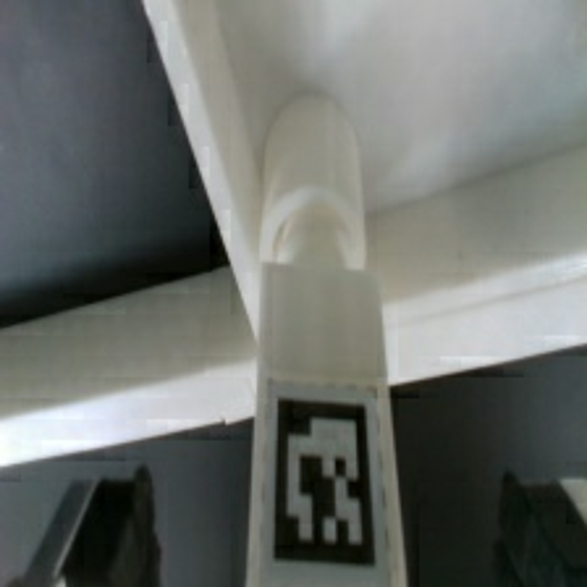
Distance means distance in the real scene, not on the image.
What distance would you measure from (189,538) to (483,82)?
25.8 centimetres

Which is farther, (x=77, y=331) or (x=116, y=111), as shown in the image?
(x=77, y=331)

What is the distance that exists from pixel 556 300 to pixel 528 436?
0.370ft

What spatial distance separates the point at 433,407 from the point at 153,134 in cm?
15.7

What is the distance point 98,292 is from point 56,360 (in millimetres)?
25

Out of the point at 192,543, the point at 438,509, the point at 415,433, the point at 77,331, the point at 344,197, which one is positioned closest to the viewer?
the point at 344,197

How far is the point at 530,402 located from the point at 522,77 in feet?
0.398

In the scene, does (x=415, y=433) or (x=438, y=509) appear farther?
(x=438, y=509)

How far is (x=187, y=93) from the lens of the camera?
0.351ft

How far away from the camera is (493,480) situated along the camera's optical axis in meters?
0.254

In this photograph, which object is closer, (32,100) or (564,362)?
(32,100)

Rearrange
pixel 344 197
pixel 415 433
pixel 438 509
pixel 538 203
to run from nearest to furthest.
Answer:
pixel 344 197
pixel 538 203
pixel 415 433
pixel 438 509

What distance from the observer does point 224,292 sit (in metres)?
0.174

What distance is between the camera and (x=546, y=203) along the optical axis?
139 mm

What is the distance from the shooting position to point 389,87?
5.25 inches

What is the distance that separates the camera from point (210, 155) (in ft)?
0.374

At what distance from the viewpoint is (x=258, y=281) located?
13.3cm

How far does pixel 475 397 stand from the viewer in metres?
0.214

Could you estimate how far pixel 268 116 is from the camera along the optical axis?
138 mm

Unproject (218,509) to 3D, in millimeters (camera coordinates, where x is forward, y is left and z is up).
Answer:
(280, 53, -84)

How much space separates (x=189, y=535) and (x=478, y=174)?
0.242m

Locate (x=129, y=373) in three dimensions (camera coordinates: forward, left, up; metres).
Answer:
(0.170, 0.069, -0.020)

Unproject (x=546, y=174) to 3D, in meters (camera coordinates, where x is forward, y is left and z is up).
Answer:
(0.143, -0.085, 0.022)
